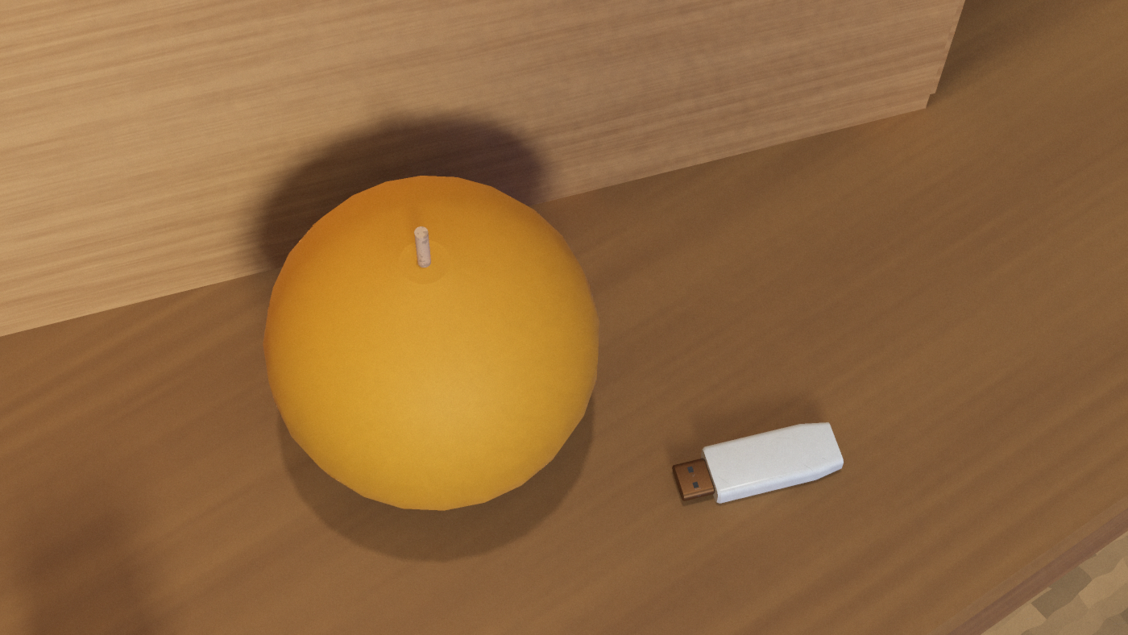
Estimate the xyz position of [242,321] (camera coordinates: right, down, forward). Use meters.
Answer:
(-0.071, 0.001, 0.388)

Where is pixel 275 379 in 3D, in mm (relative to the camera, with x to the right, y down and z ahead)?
(-56, 12, 337)

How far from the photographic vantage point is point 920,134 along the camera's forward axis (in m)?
0.415

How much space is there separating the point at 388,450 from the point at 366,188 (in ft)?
0.250

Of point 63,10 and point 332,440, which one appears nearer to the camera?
point 63,10

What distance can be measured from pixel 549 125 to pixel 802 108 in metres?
0.064

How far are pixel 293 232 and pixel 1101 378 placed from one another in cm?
18.0

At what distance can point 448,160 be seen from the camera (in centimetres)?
37.9

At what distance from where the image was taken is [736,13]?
36.5 centimetres

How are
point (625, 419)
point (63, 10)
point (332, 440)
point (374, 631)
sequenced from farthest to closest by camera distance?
1. point (625, 419)
2. point (374, 631)
3. point (332, 440)
4. point (63, 10)

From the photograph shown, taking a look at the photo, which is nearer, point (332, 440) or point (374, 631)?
point (332, 440)

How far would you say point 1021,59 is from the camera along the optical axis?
1.401 feet

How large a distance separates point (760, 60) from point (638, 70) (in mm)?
29

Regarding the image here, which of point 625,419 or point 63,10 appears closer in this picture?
point 63,10

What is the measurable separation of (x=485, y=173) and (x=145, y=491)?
0.329 ft

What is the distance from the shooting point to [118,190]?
353mm

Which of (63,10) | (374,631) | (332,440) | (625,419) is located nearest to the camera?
(63,10)

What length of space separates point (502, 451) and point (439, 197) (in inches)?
1.97

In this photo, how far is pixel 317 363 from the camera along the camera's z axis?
1.063 feet

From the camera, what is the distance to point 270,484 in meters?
0.368

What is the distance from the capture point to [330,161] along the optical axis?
0.367 meters

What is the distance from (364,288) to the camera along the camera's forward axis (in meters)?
0.322

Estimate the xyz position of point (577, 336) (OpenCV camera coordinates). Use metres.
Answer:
(0.003, 0.004, 0.334)
